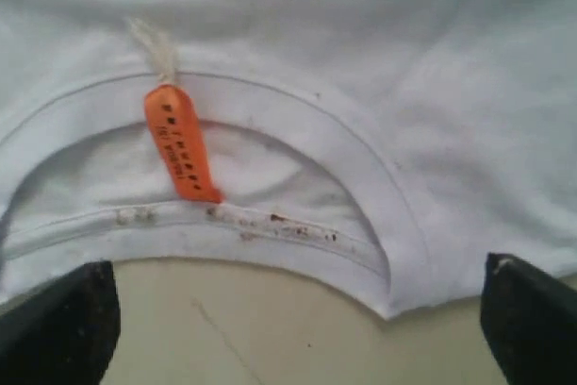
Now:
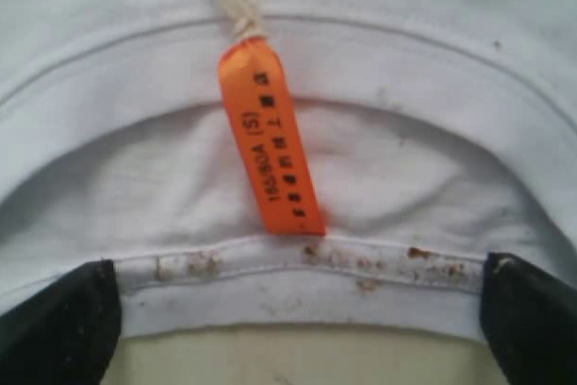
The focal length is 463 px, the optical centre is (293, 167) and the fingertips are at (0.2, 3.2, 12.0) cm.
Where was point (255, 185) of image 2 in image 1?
[169, 169]
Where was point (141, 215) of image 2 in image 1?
[109, 186]
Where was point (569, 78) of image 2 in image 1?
[363, 117]
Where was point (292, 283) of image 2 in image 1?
[201, 232]
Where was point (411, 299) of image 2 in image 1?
[276, 248]
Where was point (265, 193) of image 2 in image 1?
[175, 174]
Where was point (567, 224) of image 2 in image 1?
[365, 206]
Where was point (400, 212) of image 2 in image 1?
[265, 192]
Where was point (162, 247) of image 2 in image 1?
[121, 205]
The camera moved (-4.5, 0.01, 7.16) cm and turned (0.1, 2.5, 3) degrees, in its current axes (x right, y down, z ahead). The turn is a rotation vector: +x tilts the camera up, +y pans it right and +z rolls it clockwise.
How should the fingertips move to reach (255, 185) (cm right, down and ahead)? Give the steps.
In image 1: (169, 169)
Lens distortion: small
With the camera's turn undone = (169, 169) rotated by (-0.1, -2.5, -3) degrees = (147, 177)
Disparity in x = 147 - 255 = -108 px
Pixels from centre = 147 - 293 = -146 px
Depth = (focal length · move right - pixels from centre · move ahead) / disparity = (463 · (-4.5) - (-146) · 7.16) / (-108) = (-2083.5 - (-1045.36)) / (-108) = -1038.14 / (-108) = 9.6 cm
Right of the camera = (x - centre x) · depth / focal length = (255 - 293) · 9.6 / 463 = -0.8 cm
Down from the camera = (y - centre y) · depth / focal length = (185 - 167) · 9.6 / 463 = 0.4 cm
From the fingertips = (right, down, depth) - fingertips = (-0.8, 0.4, 9.6) - (0.2, 3.2, 12.0) = (-1.0, -2.8, -2.4) cm
Would closing now pinch that exact spot? no
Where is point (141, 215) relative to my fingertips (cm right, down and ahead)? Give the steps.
In image 1: (109, 186)
Lens distortion: small
With the camera's turn undone = (109, 186) rotated by (-0.1, -2.5, -3) degrees = (86, 197)
Disparity in x = 86 - 141 = -55 px
Pixels from centre = 86 - 293 = -207 px
Depth = (focal length · move right - pixels from centre · move ahead) / disparity = (463 · (-4.5) - (-207) · 7.16) / (-55) = (-2083.5 - (-1482.12)) / (-55) = -601.38 / (-55) = 10.9 cm
Right of the camera = (x - centre x) · depth / focal length = (141 - 293) · 10.9 / 463 = -3.6 cm
Down from the camera = (y - centre y) · depth / focal length = (215 - 167) · 10.9 / 463 = 1.1 cm
From the fingertips = (right, down, depth) - fingertips = (-3.6, 1.1, 10.9) - (0.2, 3.2, 12.0) = (-3.8, -2.1, -1.1) cm
Would closing now pinch that exact spot? no
